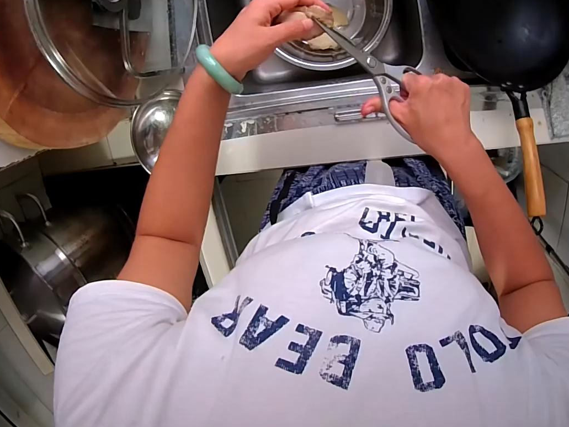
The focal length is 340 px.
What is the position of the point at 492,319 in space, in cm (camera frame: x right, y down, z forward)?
(16.5, 9.0, 22.6)

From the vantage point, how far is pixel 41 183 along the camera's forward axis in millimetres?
778

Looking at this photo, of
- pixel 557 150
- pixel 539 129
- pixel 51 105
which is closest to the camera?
pixel 51 105

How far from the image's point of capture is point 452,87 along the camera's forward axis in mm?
324

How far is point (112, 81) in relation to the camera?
441 mm

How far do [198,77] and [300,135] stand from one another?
0.961ft

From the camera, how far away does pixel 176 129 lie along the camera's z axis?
0.33m

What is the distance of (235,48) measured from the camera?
0.962 ft

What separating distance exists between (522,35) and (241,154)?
59.5 centimetres

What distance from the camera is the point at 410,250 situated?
0.948 ft

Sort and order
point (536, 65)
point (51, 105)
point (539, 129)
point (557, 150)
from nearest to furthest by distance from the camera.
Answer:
point (51, 105), point (536, 65), point (539, 129), point (557, 150)

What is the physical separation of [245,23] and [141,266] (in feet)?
0.92

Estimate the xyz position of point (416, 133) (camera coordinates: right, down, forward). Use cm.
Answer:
(14.7, -8.5, 34.7)

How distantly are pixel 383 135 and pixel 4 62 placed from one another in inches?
23.01

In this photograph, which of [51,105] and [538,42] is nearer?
[51,105]

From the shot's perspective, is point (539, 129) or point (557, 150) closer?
point (539, 129)

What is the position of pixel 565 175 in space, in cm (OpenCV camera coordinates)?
(89.3, -8.3, 79.5)

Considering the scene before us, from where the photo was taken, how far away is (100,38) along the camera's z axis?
0.40 m

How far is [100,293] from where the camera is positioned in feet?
0.82

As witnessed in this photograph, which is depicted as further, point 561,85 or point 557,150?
point 557,150

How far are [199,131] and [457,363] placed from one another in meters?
0.31

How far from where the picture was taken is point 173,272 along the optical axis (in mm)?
372

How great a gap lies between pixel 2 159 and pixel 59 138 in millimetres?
95
